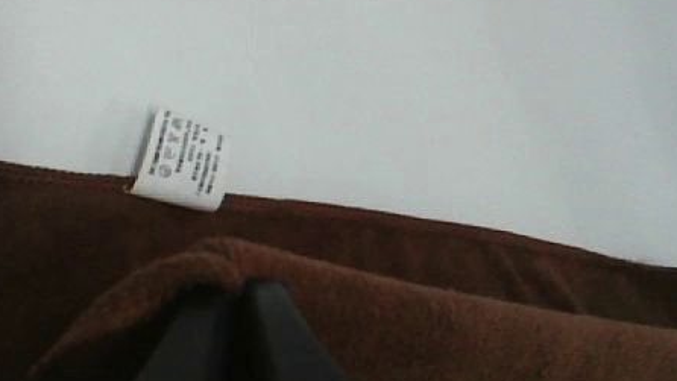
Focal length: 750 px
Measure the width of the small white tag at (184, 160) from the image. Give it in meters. 0.025 meters
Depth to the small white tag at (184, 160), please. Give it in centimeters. 21.4 centimeters
